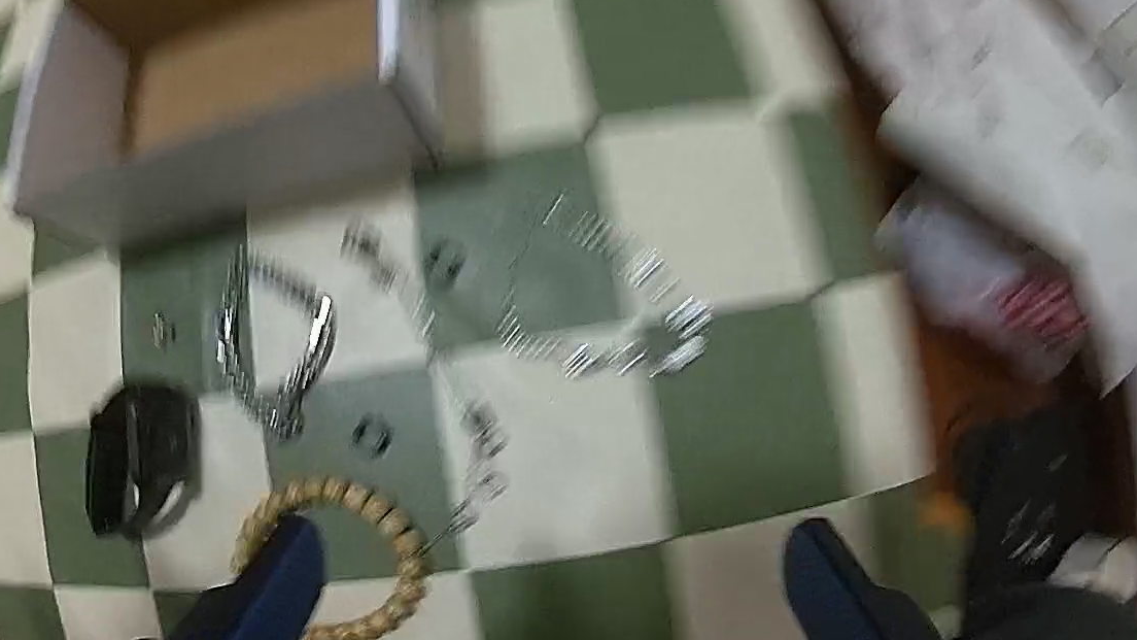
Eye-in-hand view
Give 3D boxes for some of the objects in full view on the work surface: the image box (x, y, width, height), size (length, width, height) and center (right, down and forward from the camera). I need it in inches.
- black watch: [87, 383, 111, 159]; [2.7, 2.3, 1.2]; [-7.2, 2.3, 8.5] in

